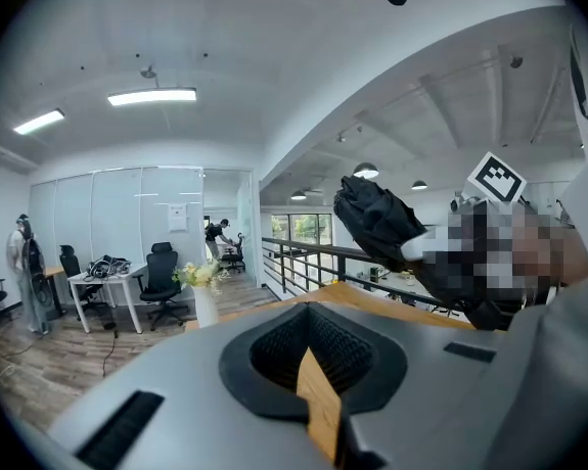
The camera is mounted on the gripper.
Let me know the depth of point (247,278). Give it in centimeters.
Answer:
Maybe 354.7 cm.
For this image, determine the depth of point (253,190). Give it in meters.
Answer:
2.909 m or so.
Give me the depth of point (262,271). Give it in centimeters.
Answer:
Close to 299.0 cm.
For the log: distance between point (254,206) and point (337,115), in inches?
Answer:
They're about 86.6 in apart.
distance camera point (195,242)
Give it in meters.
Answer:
I'd say 2.450 m.
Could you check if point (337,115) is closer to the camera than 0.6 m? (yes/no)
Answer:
no
